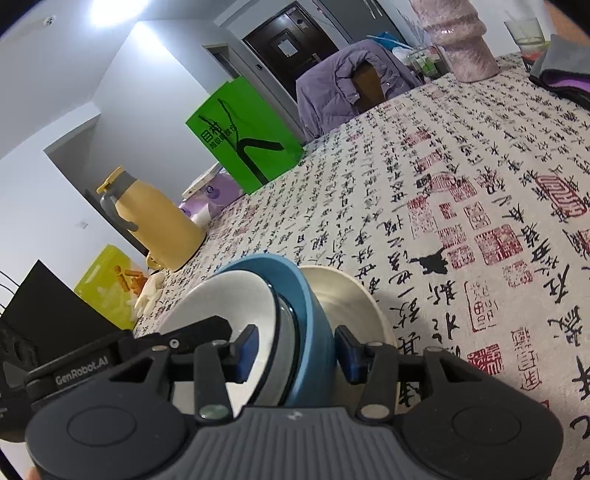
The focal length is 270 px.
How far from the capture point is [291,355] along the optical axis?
104mm

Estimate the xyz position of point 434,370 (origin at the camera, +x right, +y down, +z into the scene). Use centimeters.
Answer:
(4.3, 3.2, 7.2)

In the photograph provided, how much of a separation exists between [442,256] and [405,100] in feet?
1.709

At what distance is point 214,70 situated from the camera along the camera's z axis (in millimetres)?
2649

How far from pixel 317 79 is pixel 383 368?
1319 millimetres

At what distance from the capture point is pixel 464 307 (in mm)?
166

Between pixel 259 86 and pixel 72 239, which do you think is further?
pixel 259 86

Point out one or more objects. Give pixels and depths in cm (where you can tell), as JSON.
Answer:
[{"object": "white bowl", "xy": [221, 303], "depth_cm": 16.1}, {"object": "blue bowl", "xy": [306, 295]}, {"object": "cream plate", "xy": [350, 299], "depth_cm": 17.3}]

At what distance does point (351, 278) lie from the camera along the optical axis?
0.564ft

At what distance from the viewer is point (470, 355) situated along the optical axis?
0.465 ft

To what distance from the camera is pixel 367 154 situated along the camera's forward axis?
1.433 feet

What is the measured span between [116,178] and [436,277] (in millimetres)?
720

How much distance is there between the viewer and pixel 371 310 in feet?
0.499

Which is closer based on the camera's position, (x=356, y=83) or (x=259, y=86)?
(x=356, y=83)

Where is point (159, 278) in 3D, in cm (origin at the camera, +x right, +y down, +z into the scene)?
(-39.0, 3.3, 72.1)

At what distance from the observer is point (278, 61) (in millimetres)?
3781

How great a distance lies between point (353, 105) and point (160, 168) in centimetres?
293.4

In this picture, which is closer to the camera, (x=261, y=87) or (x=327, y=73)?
(x=327, y=73)
